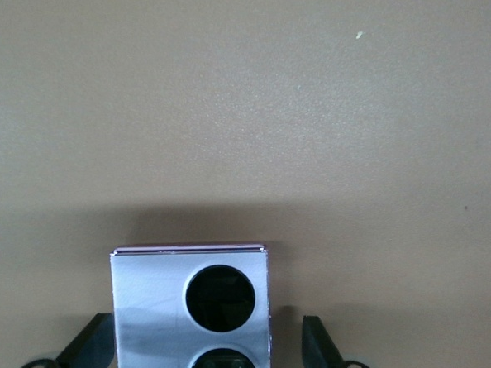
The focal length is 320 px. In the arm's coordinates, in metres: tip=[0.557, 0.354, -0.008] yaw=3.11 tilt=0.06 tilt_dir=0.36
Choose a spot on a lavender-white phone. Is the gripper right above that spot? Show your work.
Lavender-white phone: at (191, 321)
Where the gripper would land: (208, 322)
Offset right in the image ~ -0.006 m
Offset up in the image ~ 0.009 m
Image right, in the arm's axes = (cos(yaw), sin(yaw)) = (cos(3.11), sin(3.11)) = (-1.000, 0.032)
Image up, in the arm's axes = (-sin(yaw), cos(yaw)) = (-0.032, -1.000)
Move = offset right * image right + offset up * image up = -0.006 * (-1.000, 0.032) + 0.009 * (-0.032, -1.000) = (0.006, -0.009) m
Target = tip + move = (0.557, 0.354) + (0.006, -0.009) = (0.563, 0.345) m
Length of the move = sqrt(0.006**2 + (-0.009)**2) = 0.011 m
Lined up (within 0.02 m)? 0.011 < 0.02, so yes
